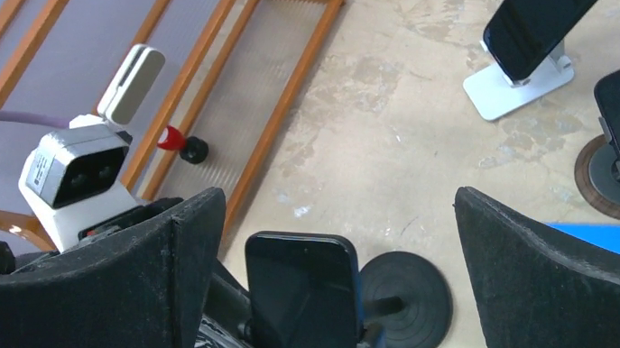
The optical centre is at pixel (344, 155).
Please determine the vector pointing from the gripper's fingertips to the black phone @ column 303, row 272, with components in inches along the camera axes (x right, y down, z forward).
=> (-0.8, 2.0, 2.6)
